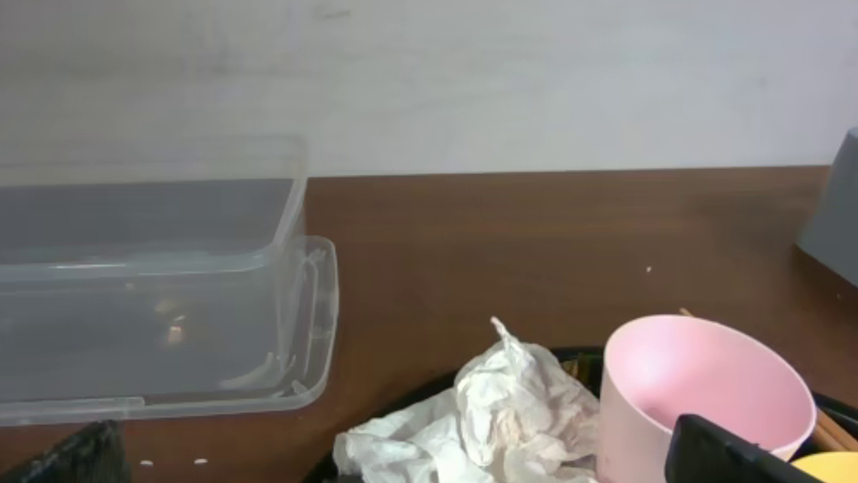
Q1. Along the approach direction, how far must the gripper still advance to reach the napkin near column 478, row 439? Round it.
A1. The napkin near column 478, row 439: 12 cm.

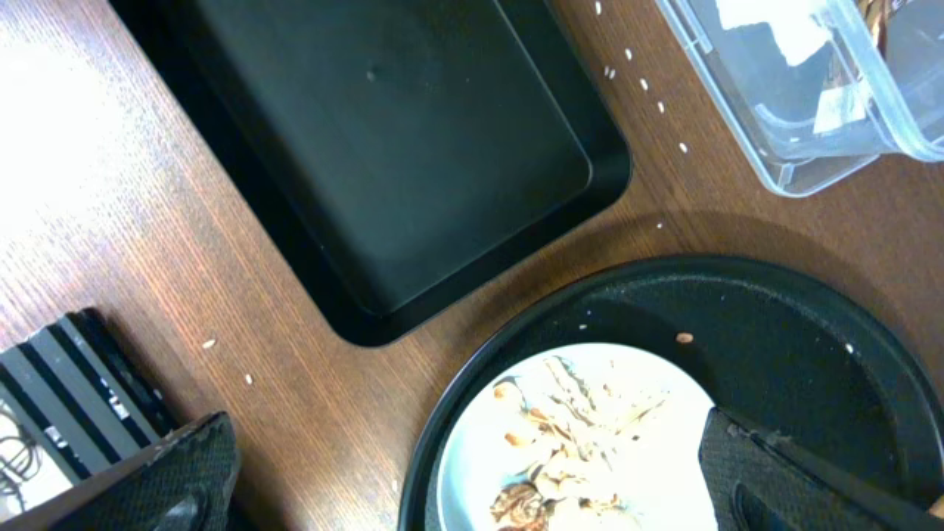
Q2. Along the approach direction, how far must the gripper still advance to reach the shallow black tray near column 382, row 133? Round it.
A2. The shallow black tray near column 382, row 133: 22 cm.

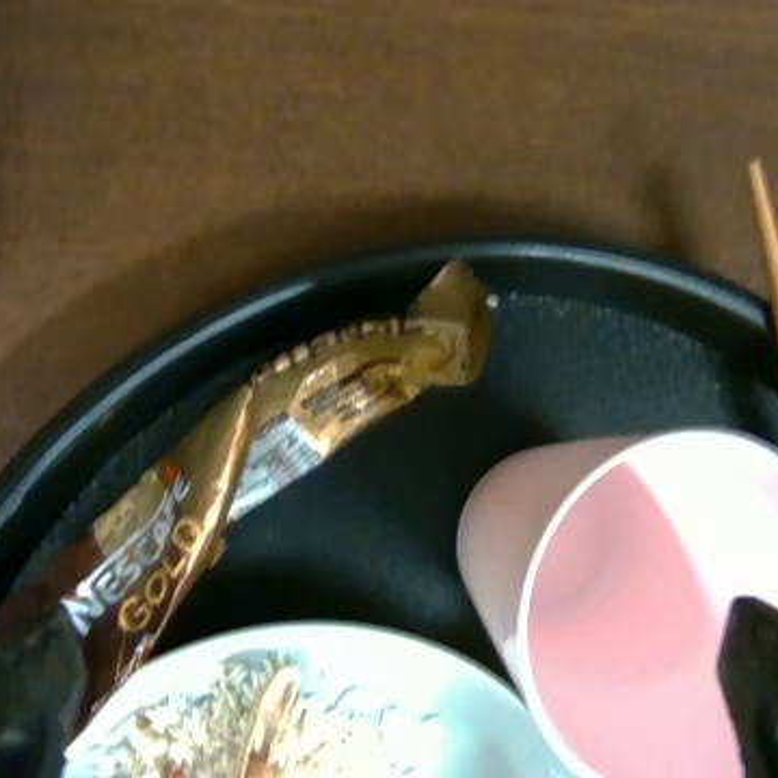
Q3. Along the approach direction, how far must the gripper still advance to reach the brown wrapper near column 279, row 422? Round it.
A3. The brown wrapper near column 279, row 422: 10 cm.

